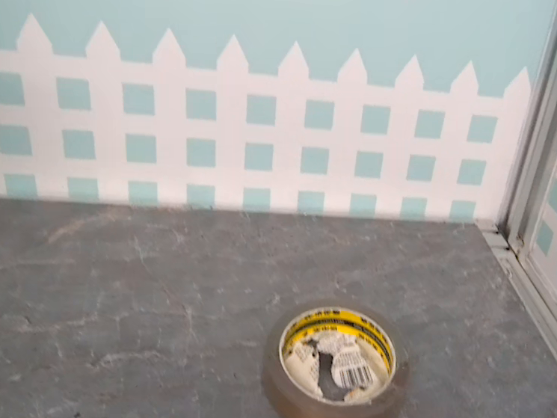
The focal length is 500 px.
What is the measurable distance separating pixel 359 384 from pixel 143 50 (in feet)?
1.17

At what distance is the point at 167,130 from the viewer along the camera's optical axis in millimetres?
545

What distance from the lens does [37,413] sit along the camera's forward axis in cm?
33.5

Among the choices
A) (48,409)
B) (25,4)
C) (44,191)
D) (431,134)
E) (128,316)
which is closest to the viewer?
(48,409)

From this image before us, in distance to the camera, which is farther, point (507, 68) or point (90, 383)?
point (507, 68)

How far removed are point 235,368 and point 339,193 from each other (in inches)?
10.39

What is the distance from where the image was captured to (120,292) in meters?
0.43

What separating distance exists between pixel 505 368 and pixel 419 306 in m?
0.08

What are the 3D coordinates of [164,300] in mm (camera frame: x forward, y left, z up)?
(421, 86, -66)

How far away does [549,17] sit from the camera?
1.572ft

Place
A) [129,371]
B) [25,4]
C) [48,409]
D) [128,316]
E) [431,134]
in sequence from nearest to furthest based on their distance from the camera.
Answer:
[48,409] < [129,371] < [128,316] < [25,4] < [431,134]

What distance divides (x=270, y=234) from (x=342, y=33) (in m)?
0.20

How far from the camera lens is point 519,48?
49.5cm

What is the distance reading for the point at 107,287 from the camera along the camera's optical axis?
1.415ft

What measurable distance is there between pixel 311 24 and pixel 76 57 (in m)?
0.23

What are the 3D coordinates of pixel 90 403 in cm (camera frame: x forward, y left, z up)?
(34.1, 11.2, -11.0)

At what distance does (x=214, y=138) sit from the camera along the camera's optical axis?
21.61 inches

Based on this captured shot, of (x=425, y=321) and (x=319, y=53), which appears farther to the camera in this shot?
(x=319, y=53)

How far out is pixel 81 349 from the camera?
37.7 cm

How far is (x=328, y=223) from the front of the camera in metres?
0.53

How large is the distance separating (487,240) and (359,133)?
0.18m

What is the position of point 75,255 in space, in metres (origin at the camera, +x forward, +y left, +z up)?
(0.463, 0.169, -0.034)

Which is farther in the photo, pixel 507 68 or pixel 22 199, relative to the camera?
pixel 22 199
